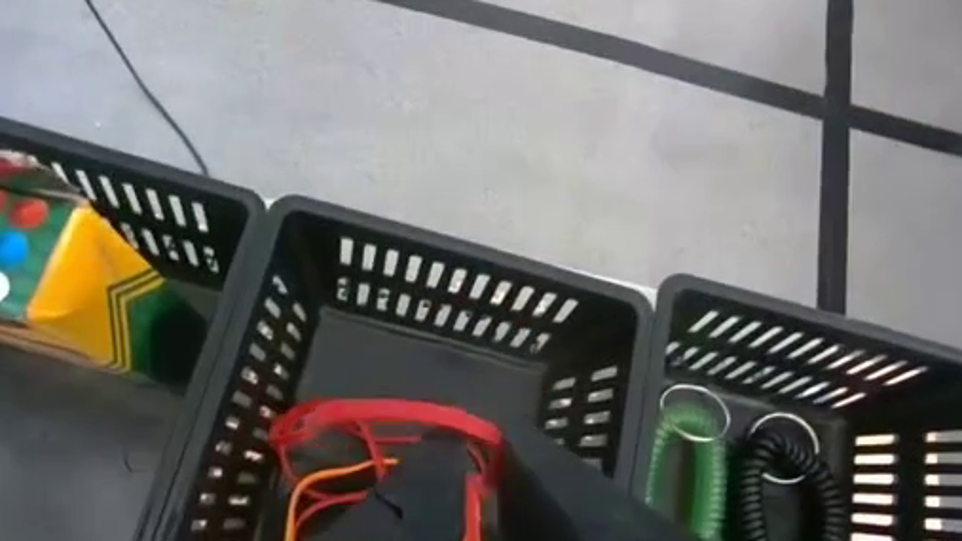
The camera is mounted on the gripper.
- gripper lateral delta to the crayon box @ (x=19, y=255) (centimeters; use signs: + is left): +8.7
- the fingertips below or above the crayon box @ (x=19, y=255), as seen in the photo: below
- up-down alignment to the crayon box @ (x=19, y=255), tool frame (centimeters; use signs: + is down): -3.0
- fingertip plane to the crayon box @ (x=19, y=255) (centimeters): 1.5
